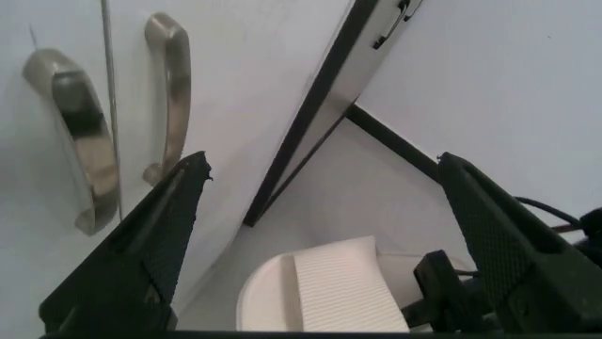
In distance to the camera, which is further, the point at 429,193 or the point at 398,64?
the point at 429,193

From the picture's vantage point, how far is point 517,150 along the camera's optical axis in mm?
964

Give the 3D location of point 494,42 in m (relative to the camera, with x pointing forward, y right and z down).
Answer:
(0.836, 0.530, -0.356)

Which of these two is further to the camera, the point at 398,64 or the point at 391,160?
the point at 391,160

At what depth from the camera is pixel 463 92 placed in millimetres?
939

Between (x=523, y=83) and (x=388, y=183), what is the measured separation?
0.49 m

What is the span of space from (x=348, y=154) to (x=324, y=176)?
0.16 m

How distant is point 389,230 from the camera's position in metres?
0.99

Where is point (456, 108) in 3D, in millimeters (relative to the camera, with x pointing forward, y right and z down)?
(975, 496, -205)

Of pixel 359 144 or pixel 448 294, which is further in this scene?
pixel 359 144

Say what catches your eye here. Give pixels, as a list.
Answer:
- metal handle [169, 104]

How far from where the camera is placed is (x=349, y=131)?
3.810 ft

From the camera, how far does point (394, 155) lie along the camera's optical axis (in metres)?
1.21

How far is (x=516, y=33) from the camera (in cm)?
80.3

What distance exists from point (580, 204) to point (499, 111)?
1.364ft

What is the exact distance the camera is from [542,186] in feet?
3.26

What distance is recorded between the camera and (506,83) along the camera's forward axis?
87.6 centimetres

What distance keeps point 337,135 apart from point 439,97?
356 millimetres
